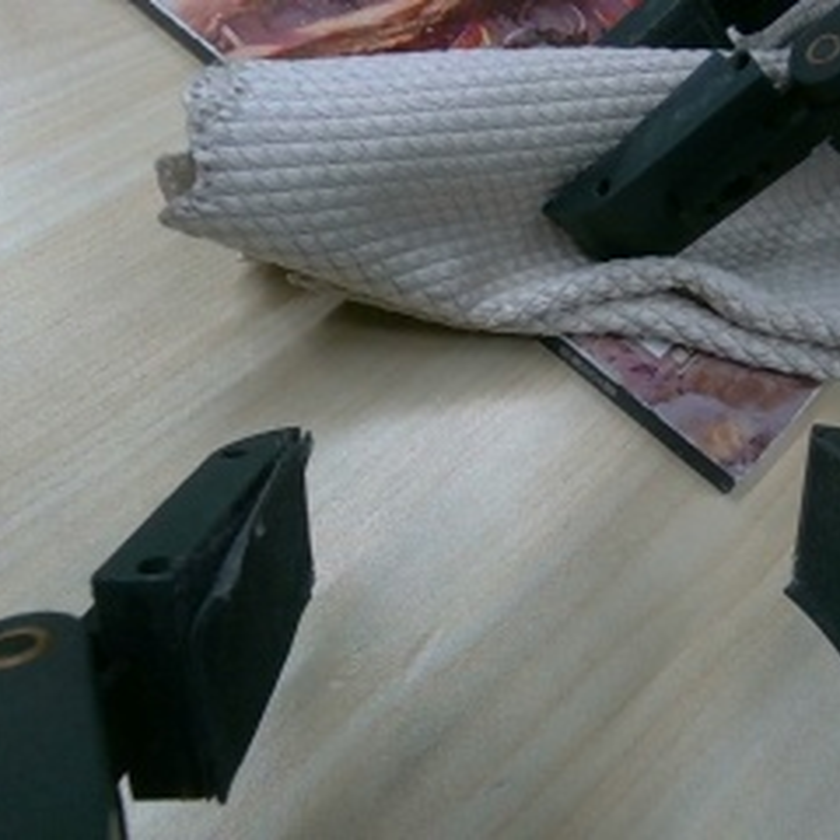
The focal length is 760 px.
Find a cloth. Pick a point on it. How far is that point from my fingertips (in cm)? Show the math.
Where the fingertips would meet: pixel (562, 471), depth ≈ 11.4 cm
Cloth: pixel (491, 194), depth ≈ 12.2 cm
Ahead = object depth - fingertip depth = 12.2 - 11.4 = 0.8 cm
Right of the fingertips ≈ -1.1 cm
Down from the fingertips ≈ -4.4 cm
Straight-line distance = √(ahead² + right² + down²) = √(0.8² + (-1.1)² + (-4.4)²) = 4.6 cm
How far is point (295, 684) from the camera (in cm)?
11.3
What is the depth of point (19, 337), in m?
0.136
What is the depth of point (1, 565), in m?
0.117
